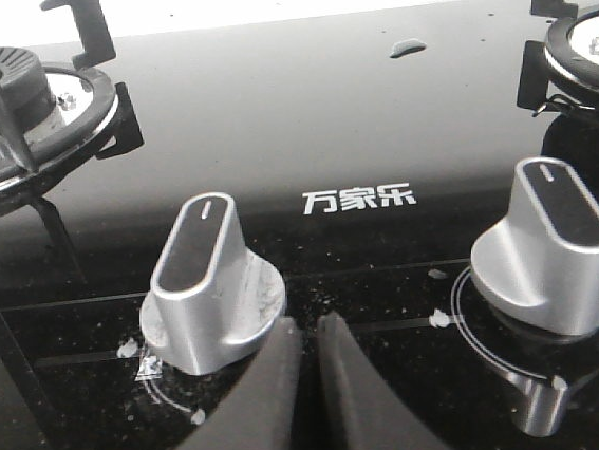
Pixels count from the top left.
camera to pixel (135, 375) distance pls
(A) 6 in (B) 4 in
A
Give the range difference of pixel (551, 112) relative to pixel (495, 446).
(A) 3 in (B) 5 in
B
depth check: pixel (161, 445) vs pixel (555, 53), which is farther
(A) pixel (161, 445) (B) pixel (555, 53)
B
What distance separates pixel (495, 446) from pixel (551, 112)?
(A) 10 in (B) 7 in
B
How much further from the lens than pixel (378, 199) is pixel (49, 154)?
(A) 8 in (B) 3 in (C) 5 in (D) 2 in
D
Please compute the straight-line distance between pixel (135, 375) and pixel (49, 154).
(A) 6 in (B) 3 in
A
